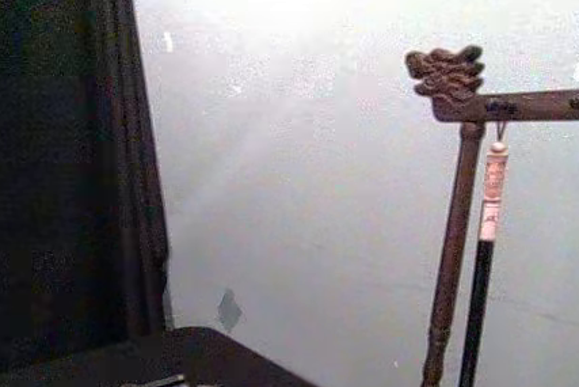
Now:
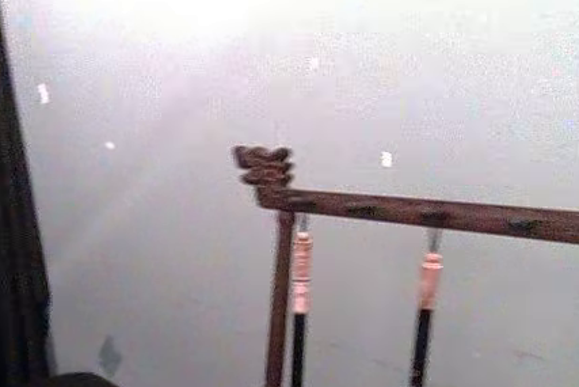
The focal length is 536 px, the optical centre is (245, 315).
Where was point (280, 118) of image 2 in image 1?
[437, 38]
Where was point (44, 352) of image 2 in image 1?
[162, 307]
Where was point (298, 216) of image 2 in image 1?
[489, 127]
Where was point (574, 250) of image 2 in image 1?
out of view
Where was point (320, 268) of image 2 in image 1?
[478, 208]
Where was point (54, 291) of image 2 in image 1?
[173, 248]
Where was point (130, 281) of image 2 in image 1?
[254, 232]
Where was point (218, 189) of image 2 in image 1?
[358, 126]
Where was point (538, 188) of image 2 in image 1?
out of view
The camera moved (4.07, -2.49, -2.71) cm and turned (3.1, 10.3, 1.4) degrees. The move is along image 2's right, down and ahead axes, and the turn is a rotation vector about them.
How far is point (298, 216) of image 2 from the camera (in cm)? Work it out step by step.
Match in image 1: (489, 127)
Lens distortion: small
Corrected for the turn = (489, 127) rotated by (-3.1, -10.3, -1.4) degrees = (374, 165)
Shift in x = 374 - 298 = 76 px
Pixels from centre = 374 - 245 = 129 px
Depth = (focal length · move right - pixels from centre · move ahead) / shift = (536 · 4.07 - 129 · (-2.71)) / 76 = (2181.52 - (-349.59)) / 76 = 2531.11 / 76 = 33.3 cm
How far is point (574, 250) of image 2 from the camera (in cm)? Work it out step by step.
Match in image 1: out of view, so can't triangulate
Depth by eye ≈ 36.3 cm
